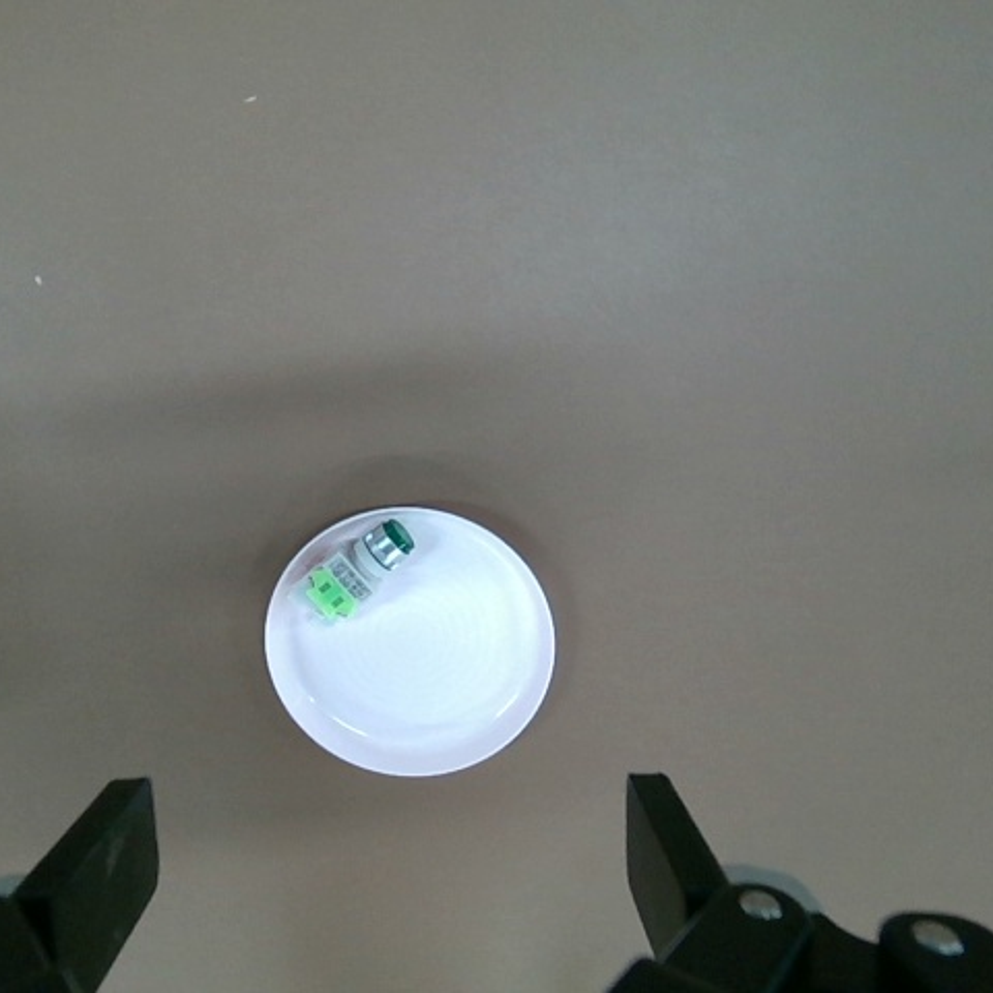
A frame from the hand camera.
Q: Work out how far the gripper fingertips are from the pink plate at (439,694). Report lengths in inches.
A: 14.6
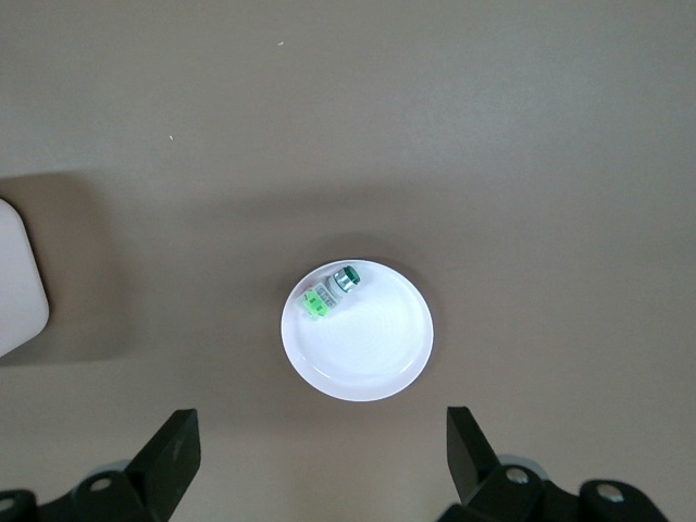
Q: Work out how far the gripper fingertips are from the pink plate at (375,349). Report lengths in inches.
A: 14.4
